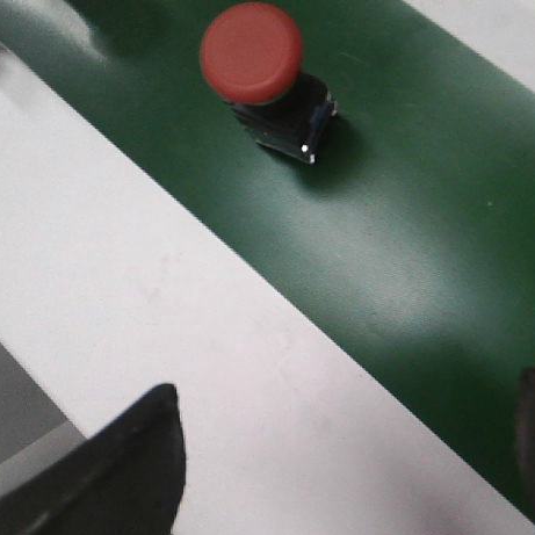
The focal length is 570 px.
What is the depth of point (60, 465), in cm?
8.4
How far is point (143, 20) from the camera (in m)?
0.265
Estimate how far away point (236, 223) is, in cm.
24.8
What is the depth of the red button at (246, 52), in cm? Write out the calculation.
True size ≈ 3.3 cm
Endpoints: (201, 52), (301, 52)
Size in pixels = 301 - 201 = 100 px
Distance from the camera = focal length * true size / size in pixels = 570 * 3.3 / 100 = 18.8 cm
